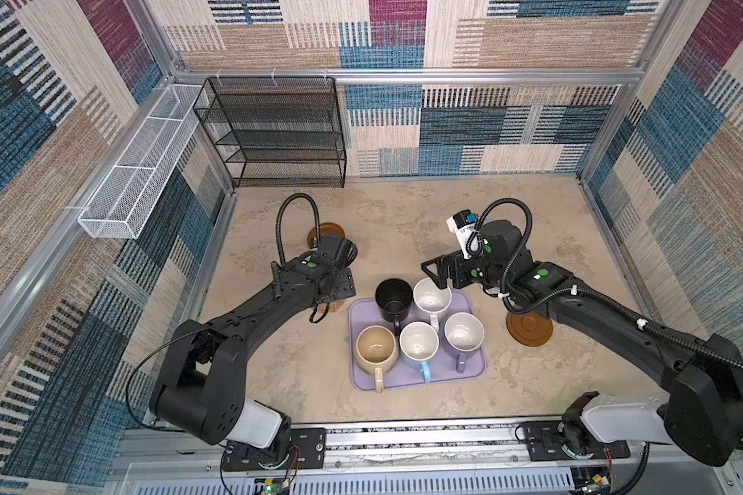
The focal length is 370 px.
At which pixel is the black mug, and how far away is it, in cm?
(394, 299), 93.1 cm
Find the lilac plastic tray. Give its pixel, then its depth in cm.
(425, 338), 80.7 cm
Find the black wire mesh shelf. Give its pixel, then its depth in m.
(268, 131), 1.121 m
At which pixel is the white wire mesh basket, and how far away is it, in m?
(120, 205), 0.714 m
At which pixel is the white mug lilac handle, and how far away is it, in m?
(463, 332), 0.881 m
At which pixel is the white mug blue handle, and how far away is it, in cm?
(419, 342), 86.8 cm
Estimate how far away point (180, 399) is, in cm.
44.2
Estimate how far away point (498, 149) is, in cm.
119.8
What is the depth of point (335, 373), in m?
0.85
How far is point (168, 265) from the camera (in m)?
0.93
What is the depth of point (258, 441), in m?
0.61
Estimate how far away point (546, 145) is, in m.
1.18
